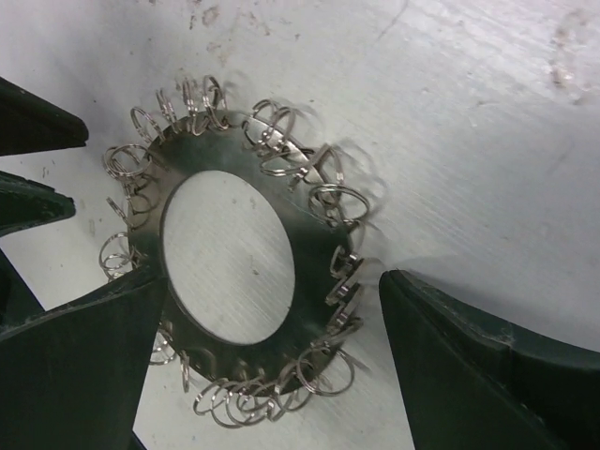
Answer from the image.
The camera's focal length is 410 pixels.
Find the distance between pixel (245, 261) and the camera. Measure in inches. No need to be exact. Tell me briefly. Relative to the camera, pixel (245, 261) sits at a depth of 8in.
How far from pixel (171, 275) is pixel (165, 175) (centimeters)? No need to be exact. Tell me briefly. Straight-line distance, pixel (165, 175) to pixel (171, 275): 5cm.
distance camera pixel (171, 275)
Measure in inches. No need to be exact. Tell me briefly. Seen from the camera, pixel (171, 275) lies at a depth of 9in.
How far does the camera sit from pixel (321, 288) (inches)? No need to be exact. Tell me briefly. Pixel (321, 288) is at a depth of 7in.
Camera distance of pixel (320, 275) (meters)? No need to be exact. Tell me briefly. From the lens, pixel (320, 275) is about 0.17m away.
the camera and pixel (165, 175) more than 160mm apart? Yes
